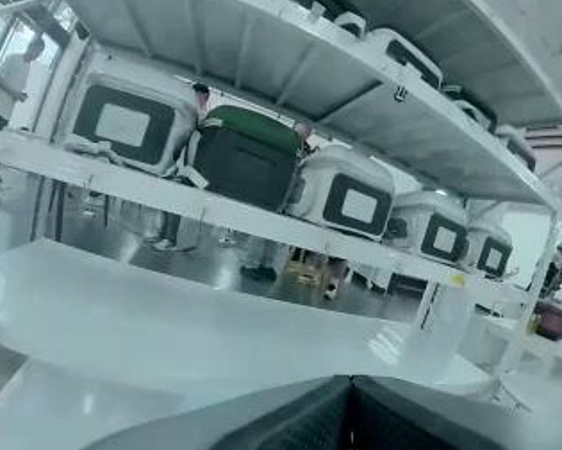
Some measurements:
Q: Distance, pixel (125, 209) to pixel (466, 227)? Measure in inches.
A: 139.3 inches
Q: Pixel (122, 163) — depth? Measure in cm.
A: 61.9 centimetres
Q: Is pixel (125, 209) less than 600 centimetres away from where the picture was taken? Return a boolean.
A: True
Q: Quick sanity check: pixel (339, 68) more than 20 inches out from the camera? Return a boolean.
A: True
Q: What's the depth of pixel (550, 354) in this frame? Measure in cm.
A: 95.7 centimetres
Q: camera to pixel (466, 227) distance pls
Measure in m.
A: 0.883 metres
